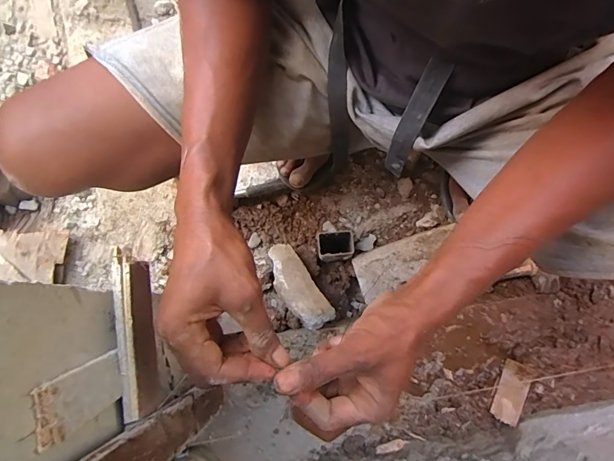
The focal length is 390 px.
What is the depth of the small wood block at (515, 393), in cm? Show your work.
Edge pixels: (522, 364), (501, 422)
True size ~ 10.0 cm
Size in pixels = sqrt((522 - 501)**2 + (422 - 364)**2) = 62 px
Depth = focal length * true size / size in pixels = 390 * 10.0 / 62 = 62.9 cm
